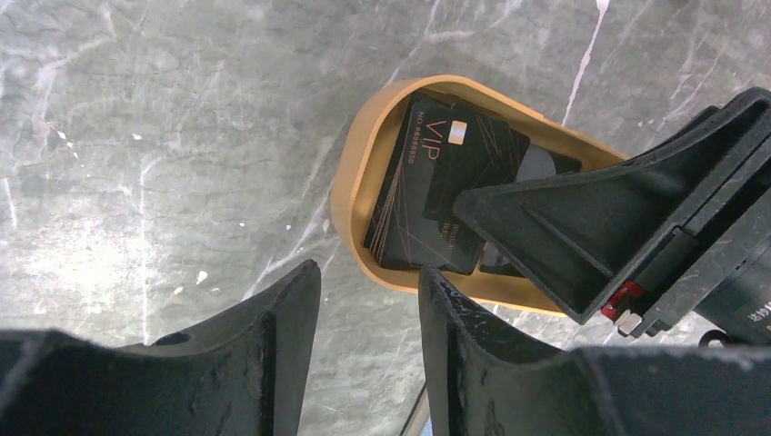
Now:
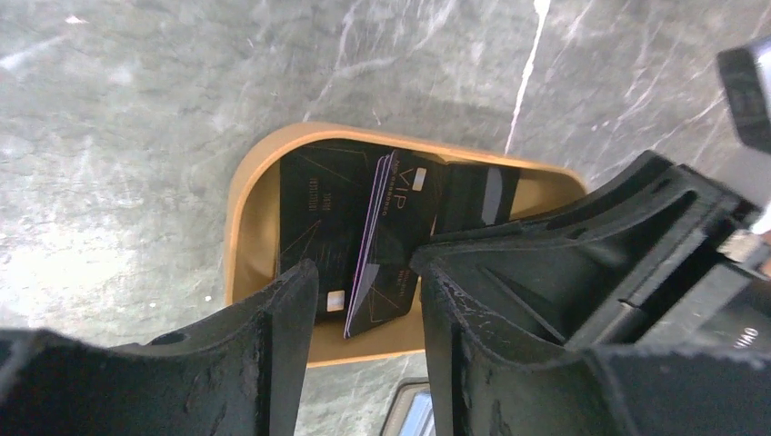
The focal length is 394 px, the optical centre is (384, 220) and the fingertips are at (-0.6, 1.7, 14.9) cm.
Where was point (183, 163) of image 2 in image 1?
[290, 97]
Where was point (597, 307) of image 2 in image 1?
[651, 235]
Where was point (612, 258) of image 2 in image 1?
[668, 184]
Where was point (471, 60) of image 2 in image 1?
[537, 43]
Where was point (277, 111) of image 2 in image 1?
[373, 63]
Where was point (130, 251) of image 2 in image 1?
[233, 169]
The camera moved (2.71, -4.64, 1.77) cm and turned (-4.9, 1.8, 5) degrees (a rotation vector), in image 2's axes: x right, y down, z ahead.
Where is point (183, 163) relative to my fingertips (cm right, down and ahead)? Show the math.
Match in image 1: (290, 97)
Lens distortion: small
Without the rotation = (290, 97) rotated by (4.9, -1.8, -5) degrees = (261, 67)
Parallax in y = 67 - 163 = -96 px
Pixels from centre = 67 - 220 = -153 px
Depth = (focal length * move down - pixels from centre * move ahead) / parallax = (394 * (-4.64) - (-153) * 1.77) / (-96) = (-1828.16 - (-270.81)) / (-96) = -1557.35 / (-96) = 16.2 cm
Right of the camera = (x - centre x) * depth / focal length = (183 - 384) * 16.2 / 394 = -8.3 cm
Down from the camera = (y - centre y) * depth / focal length = (163 - 220) * 16.2 / 394 = -2.3 cm
From the fingertips = (right, down, depth) - fingertips = (-8.3, -2.3, 16.2) - (-0.6, 1.7, 14.9) = (-7.7, -4.0, 1.3) cm
Would closing now pinch that exact spot? no
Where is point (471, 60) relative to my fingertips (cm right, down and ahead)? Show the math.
Match in image 1: (537, 43)
Lens distortion: small
Without the rotation = (537, 43) rotated by (4.9, -1.8, -5) degrees = (511, -10)
Parallax in y = -10 - 60 = -70 px
Pixels from centre = -10 - 220 = -230 px
Depth = (focal length * move down - pixels from centre * move ahead) / parallax = (394 * (-4.64) - (-230) * 1.77) / (-70) = (-1828.16 - (-407.1)) / (-70) = -1421.06 / (-70) = 20.3 cm
Right of the camera = (x - centre x) * depth / focal length = (471 - 384) * 20.3 / 394 = 4.5 cm
Down from the camera = (y - centre y) * depth / focal length = (60 - 220) * 20.3 / 394 = -8.2 cm
From the fingertips = (right, down, depth) - fingertips = (4.5, -8.2, 20.3) - (-0.6, 1.7, 14.9) = (5.1, -9.9, 5.4) cm
Would closing now pinch that exact spot? no
